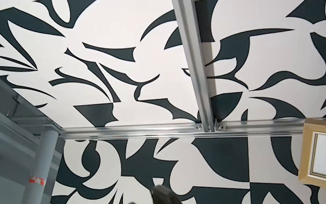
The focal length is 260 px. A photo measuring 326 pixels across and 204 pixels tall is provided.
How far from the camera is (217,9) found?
470 mm

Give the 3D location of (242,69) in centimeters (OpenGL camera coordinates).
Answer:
(17.0, 6.1, -58.6)

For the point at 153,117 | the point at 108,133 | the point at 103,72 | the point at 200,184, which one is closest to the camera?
the point at 103,72

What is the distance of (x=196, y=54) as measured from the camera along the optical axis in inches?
20.15

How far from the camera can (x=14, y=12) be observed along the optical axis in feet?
1.62

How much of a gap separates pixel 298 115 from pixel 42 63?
0.66 metres

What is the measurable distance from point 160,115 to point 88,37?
12.41 inches

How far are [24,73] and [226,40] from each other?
0.49 metres

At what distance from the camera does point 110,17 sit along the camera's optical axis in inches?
19.37

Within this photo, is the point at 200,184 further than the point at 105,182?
No

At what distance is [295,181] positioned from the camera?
2.214 ft

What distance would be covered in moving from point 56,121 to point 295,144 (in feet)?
2.46

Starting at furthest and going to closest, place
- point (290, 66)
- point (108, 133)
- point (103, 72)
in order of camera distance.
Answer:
point (108, 133)
point (103, 72)
point (290, 66)

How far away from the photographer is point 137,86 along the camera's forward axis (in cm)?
65.9

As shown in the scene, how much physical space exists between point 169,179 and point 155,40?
1.300 feet

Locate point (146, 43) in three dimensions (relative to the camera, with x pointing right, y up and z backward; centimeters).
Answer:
(-3.7, 10.6, -54.1)

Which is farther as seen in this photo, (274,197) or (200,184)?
(200,184)

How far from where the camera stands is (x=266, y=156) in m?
0.72

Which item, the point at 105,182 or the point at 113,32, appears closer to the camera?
the point at 113,32

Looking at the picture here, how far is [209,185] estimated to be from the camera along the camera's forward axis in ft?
2.36

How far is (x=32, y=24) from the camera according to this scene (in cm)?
51.8

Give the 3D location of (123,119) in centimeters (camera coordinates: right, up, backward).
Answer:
(-12.8, -5.6, -81.7)

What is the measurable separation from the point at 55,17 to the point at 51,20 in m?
0.01
